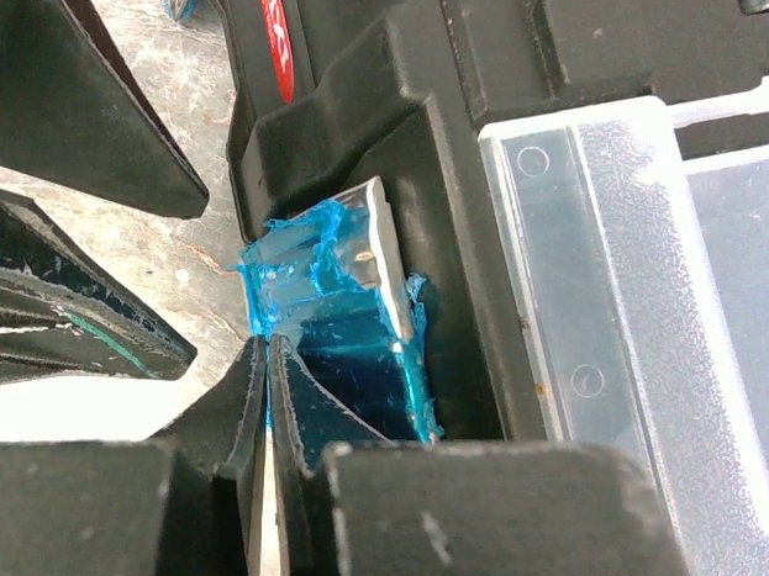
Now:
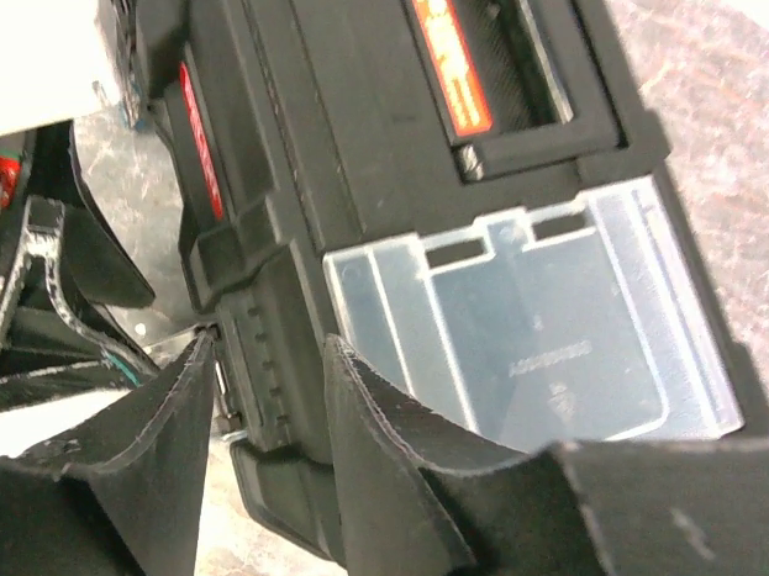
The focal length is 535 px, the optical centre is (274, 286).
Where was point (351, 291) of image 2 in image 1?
[530, 194]
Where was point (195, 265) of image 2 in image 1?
[250, 167]
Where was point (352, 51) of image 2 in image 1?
out of view
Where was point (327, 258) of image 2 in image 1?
[490, 133]
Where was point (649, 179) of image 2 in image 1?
out of view
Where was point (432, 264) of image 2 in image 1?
[685, 154]
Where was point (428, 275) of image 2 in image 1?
[678, 173]
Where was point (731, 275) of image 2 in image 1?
out of view
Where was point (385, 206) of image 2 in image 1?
[605, 42]
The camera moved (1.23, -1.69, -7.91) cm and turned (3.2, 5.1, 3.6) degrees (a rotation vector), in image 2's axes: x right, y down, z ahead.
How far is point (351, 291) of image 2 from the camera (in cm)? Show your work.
Same point in image 1: (530, 194)
Lens distortion: small
Without the rotation = (530, 194) rotated by (-3.2, -5.1, -3.6) degrees = (467, 214)
Shift in x = 467 − 351 = 116 px
Pixels from centre = 467 − 274 = 193 px
Depth = (focal length × move right − pixels from centre × move ahead) ÷ shift = (535 × 1.23 − 193 × (-7.91)) ÷ 116 = (658.05 − (-1526.63)) ÷ 116 = 2184.68 ÷ 116 = 18.8 cm
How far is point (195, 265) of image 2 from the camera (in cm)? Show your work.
Same point in image 1: (250, 167)
Lens distortion: small
Without the rotation = (250, 167) rotated by (-3.2, -5.1, -3.6) degrees = (196, 200)
Shift in y = 200 − 265 = -65 px
Pixels from centre = 200 − 286 = -86 px
Depth = (focal length × move down − pixels from centre × move ahead) ÷ shift = (535 × (-1.69) − (-86) × (-7.91)) ÷ (-65) = (-904.15 − 680.26) ÷ (-65) = -1584.41 ÷ (-65) = 24.4 cm
